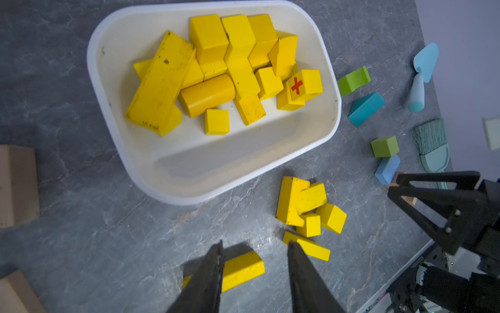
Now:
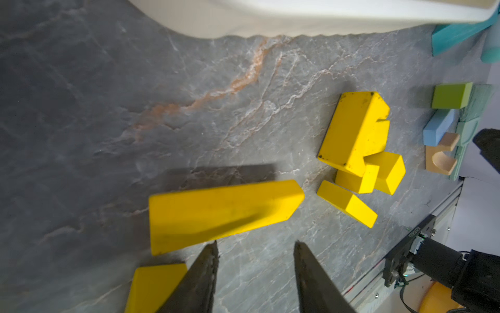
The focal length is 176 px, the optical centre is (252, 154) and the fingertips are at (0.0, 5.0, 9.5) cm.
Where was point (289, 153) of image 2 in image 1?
[255, 220]
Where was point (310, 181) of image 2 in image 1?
[275, 234]
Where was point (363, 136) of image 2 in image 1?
[294, 202]
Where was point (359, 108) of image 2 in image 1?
[288, 187]
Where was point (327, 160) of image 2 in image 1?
[279, 219]
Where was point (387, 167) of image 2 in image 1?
[327, 215]
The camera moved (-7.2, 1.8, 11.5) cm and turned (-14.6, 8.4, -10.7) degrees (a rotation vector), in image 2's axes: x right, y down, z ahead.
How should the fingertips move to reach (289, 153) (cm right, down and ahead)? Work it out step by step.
Match in image 1: (255, 220)
Lens distortion: small
With the camera's turn undone = (255, 220) rotated by (14.6, -8.4, 10.7) degrees = (222, 170)
Parallax in x = 222 - 289 = -67 px
Pixels from centre = 222 - 252 = -30 px
Depth = (focal length * move right - pixels from centre * move ahead) / parallax = (176 * (-7.2) - (-30) * 11.5) / (-67) = (-1267.2 - (-345)) / (-67) = -922.2 / (-67) = 13.8 cm
Right of the camera = (x - centre x) * depth / focal length = (289 - 252) * 13.8 / 176 = 2.9 cm
Down from the camera = (y - centre y) * depth / focal length = (153 - 154) * 13.8 / 176 = -0.1 cm
From the fingertips = (right, down, depth) - fingertips = (2.9, -0.1, 13.8) - (0.0, 5.0, 9.5) = (2.9, -5.1, 4.3) cm
Between the fingers? no
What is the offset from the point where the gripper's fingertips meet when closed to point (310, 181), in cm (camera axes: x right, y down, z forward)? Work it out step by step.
Match in image 1: (275, 234)
Lens distortion: small
With the camera's turn undone = (275, 234) rotated by (14.6, -8.4, 10.7) degrees = (238, 185)
Parallax in x = 238 - 310 = -72 px
Pixels from centre = 238 - 252 = -14 px
Depth = (focal length * move right - pixels from centre * move ahead) / parallax = (176 * (-7.2) - (-14) * 11.5) / (-72) = (-1267.2 - (-161)) / (-72) = -1106.2 / (-72) = 15.4 cm
Right of the camera = (x - centre x) * depth / focal length = (310 - 252) * 15.4 / 176 = 5.1 cm
Down from the camera = (y - centre y) * depth / focal length = (181 - 154) * 15.4 / 176 = 2.4 cm
From the fingertips = (right, down, depth) - fingertips = (5.1, 2.4, 15.4) - (0.0, 5.0, 9.5) = (5.1, -2.6, 5.9) cm
Between the fingers? no
